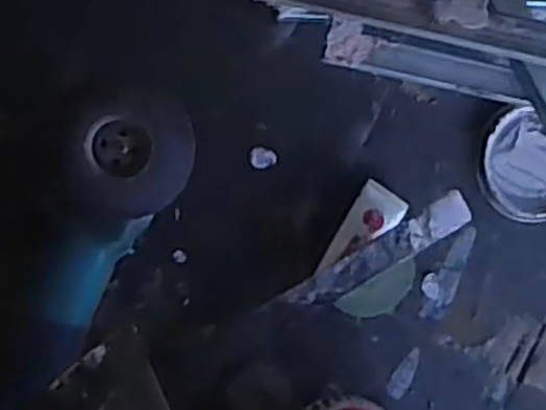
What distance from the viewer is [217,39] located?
628 millimetres

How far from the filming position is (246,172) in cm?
63.6

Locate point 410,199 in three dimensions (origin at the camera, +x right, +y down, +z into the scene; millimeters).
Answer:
(110, -4, 650)

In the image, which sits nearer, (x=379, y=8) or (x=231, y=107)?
(x=379, y=8)

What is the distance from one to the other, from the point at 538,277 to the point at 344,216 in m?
0.17

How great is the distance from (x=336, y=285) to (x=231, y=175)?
118mm

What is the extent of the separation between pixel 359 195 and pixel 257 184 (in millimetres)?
80

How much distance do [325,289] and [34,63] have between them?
0.27 metres

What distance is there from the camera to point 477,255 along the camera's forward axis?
2.161ft

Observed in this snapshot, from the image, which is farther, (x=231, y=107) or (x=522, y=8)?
(x=231, y=107)

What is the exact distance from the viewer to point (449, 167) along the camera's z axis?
2.135 ft

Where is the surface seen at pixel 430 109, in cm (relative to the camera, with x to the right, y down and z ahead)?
(12.6, -7.6, 64.9)

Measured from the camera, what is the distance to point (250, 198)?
63.8 centimetres

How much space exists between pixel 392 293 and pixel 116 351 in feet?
1.00

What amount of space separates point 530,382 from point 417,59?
0.32 metres

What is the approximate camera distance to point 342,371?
65.4 centimetres

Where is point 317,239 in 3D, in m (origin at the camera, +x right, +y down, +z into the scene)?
(0.035, 0.028, 0.649)

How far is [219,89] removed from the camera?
63.1 cm

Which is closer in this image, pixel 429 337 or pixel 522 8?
pixel 522 8

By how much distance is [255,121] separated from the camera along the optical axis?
25.02 inches

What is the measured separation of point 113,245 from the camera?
571mm
